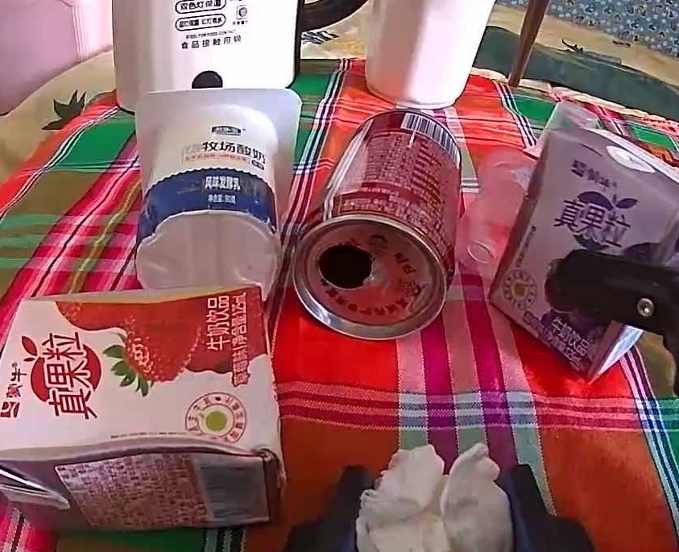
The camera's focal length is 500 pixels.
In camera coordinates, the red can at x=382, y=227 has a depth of 0.138 m.
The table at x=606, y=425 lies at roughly 0.138 m from the camera.
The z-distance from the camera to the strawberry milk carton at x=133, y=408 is 0.100 m.
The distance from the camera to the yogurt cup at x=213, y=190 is 0.141 m.
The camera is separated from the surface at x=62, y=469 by 0.087 m.
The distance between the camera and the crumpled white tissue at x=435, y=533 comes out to 0.090 m.
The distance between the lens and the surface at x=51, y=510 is 0.094 m.
